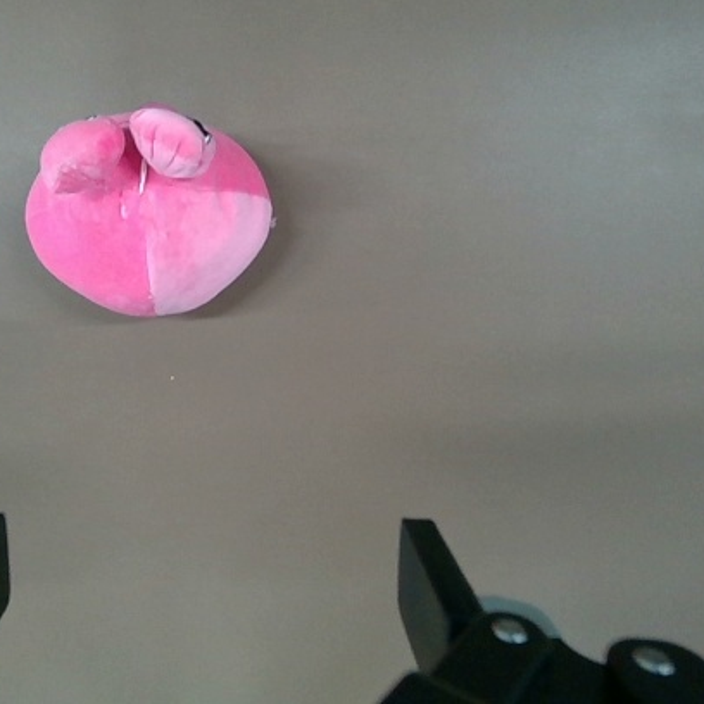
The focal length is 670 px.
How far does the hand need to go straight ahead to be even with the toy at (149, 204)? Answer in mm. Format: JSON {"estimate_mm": 296}
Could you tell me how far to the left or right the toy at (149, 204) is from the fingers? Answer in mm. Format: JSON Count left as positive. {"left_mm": 57}
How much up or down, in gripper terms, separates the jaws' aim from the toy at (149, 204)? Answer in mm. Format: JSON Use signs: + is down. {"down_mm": -85}
